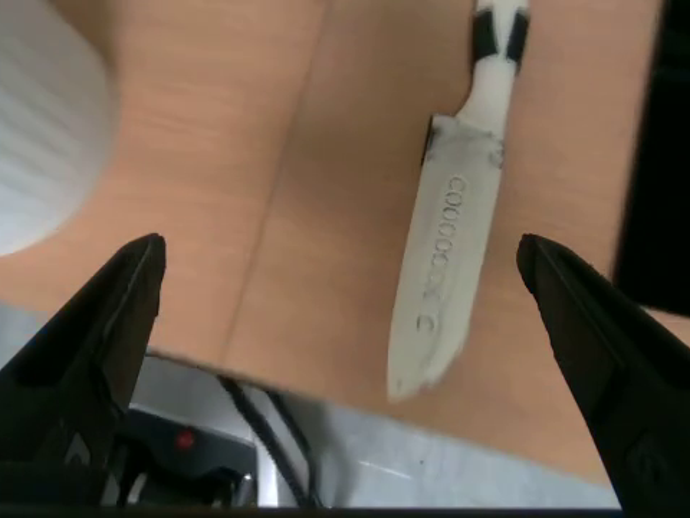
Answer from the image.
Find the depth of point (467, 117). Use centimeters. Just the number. 27.7
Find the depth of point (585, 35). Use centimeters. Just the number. 29.9
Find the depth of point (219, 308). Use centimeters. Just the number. 27.2
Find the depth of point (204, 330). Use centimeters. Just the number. 27.0
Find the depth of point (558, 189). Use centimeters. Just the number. 28.0
